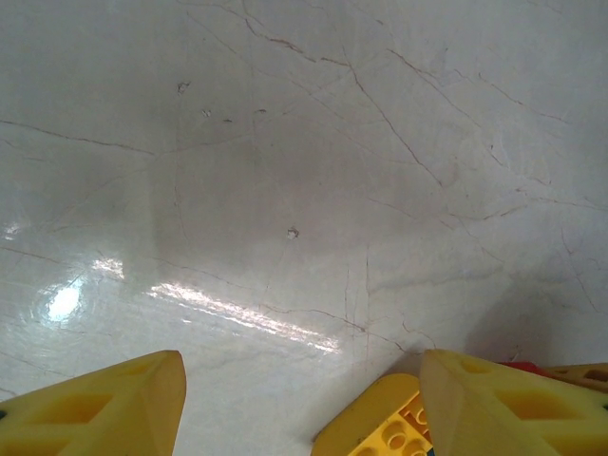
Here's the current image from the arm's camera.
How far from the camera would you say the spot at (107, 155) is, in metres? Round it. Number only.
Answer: 0.11
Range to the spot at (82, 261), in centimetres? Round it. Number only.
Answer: 12
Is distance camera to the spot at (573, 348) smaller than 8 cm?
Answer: no
